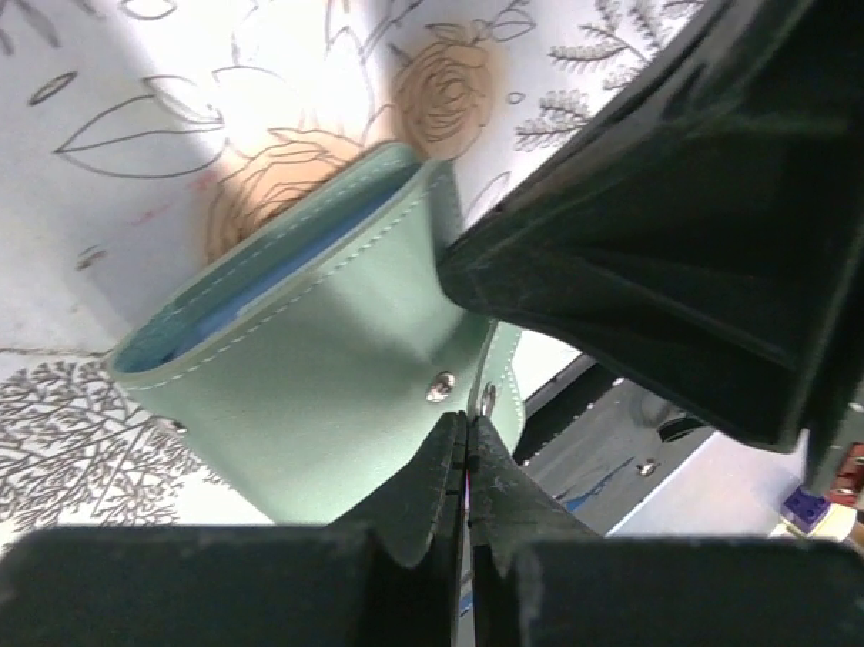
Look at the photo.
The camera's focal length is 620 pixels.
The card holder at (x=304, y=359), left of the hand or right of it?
Relative to the gripper, the card holder at (x=304, y=359) is on the left.
